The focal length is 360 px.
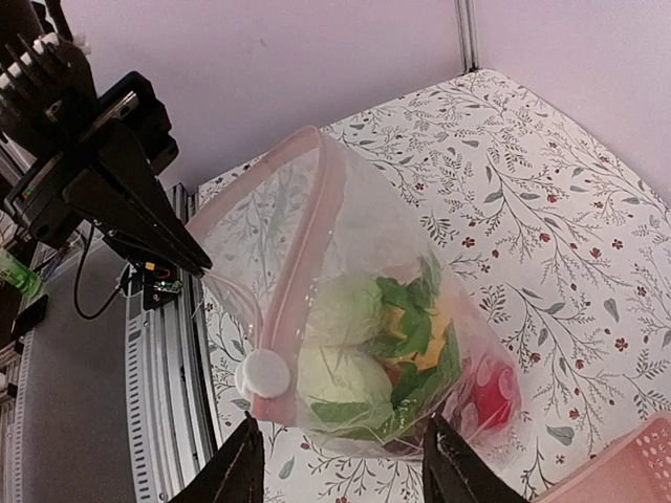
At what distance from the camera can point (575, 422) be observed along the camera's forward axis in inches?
10.97

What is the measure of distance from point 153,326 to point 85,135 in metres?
0.444

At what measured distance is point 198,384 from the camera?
42.9 cm

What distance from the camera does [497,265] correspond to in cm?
41.4

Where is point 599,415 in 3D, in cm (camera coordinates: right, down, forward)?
(27.1, 17.2, 27.2)

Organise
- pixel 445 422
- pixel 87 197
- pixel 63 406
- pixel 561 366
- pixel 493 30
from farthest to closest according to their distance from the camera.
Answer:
pixel 493 30 → pixel 63 406 → pixel 561 366 → pixel 87 197 → pixel 445 422

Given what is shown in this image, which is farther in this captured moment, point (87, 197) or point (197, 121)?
point (197, 121)

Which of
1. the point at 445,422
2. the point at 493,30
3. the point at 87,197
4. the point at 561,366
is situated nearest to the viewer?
the point at 445,422

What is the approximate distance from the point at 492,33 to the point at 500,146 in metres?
0.307

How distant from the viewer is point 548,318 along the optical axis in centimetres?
35.4

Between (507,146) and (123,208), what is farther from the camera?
(507,146)

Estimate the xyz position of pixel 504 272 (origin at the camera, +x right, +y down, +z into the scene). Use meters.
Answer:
(0.206, 0.029, 0.405)

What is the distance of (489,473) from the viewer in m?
0.060

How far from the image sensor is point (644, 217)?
1.240ft

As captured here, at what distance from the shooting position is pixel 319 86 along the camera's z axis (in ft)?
2.257

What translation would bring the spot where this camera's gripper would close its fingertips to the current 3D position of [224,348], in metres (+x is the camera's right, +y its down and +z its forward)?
(-0.152, 0.081, 0.359)

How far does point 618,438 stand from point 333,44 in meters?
0.771

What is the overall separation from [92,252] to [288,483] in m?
0.677

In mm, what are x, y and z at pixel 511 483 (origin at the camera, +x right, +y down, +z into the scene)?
(169, 227, 267)

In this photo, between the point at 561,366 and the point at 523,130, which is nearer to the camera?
the point at 561,366

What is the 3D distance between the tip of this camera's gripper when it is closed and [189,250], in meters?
0.112

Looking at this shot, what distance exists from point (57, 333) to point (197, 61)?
2.032ft

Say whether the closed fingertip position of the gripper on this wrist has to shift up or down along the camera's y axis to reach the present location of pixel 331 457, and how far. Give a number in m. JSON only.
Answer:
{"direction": "down", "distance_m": 0.168}

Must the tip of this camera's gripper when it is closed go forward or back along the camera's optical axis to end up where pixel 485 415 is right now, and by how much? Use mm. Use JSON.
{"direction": "forward", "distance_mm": 172}

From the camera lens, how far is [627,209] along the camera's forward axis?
0.395 meters

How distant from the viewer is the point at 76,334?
0.554 m

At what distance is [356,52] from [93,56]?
20.51 inches
